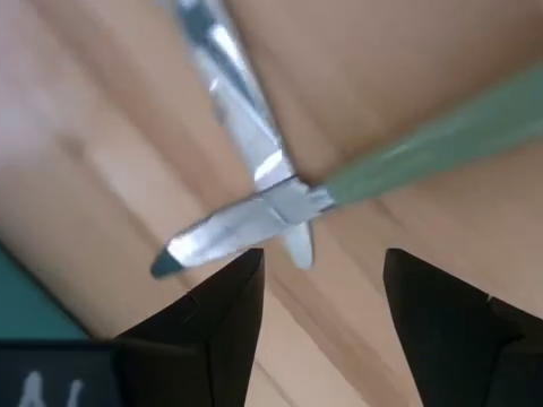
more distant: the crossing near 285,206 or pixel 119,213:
Pixel 119,213.
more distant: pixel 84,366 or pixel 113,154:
Pixel 113,154.
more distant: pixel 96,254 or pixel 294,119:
Pixel 96,254.
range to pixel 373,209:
5.3 inches.
